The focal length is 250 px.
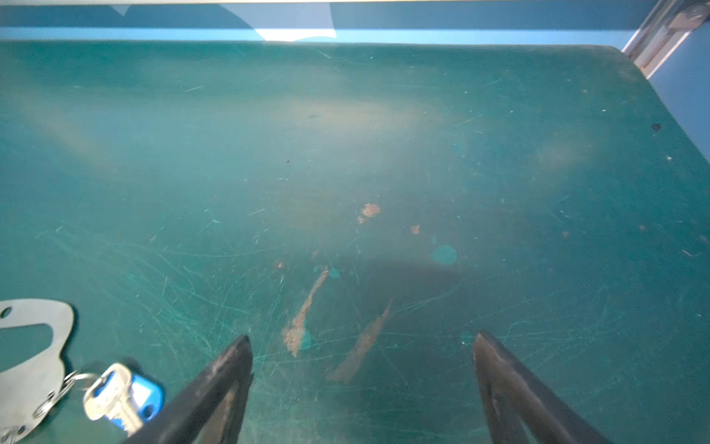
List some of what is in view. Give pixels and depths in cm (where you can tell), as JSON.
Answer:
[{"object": "keys", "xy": [118, 395], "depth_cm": 15.6}, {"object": "keyring", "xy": [27, 357]}]

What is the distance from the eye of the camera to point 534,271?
0.18m

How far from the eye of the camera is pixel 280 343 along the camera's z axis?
166 millimetres

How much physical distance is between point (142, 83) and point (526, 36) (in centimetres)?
52.6

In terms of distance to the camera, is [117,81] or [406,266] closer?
[406,266]

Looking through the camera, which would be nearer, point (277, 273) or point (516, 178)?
point (277, 273)

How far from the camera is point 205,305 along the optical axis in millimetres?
182

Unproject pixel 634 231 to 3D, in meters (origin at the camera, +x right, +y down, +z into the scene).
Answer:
(0.212, 0.021, 0.190)

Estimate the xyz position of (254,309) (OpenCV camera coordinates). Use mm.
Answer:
(-73, 72, 179)

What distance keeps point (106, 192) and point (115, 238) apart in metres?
0.06

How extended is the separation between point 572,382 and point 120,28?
0.70 m

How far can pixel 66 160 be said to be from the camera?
275 millimetres

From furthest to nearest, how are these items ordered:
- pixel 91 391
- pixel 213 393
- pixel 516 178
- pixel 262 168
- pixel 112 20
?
pixel 112 20 → pixel 262 168 → pixel 516 178 → pixel 91 391 → pixel 213 393

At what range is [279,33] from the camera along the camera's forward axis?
0.38 metres

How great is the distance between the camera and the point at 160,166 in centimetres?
26.1

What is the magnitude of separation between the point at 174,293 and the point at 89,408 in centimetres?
7.0

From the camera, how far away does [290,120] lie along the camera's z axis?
0.932 ft

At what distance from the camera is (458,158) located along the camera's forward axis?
0.24 meters
